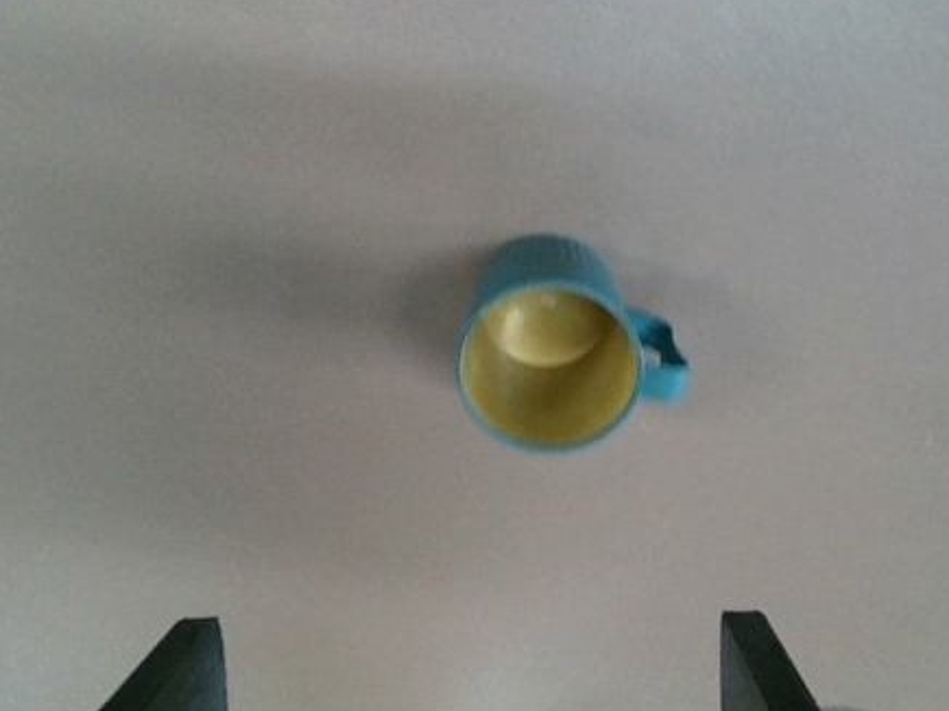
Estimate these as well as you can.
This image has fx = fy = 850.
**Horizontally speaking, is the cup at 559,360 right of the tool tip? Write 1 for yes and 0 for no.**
1

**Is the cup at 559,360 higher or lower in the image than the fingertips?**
higher

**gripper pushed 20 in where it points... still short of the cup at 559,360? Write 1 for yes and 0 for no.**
0

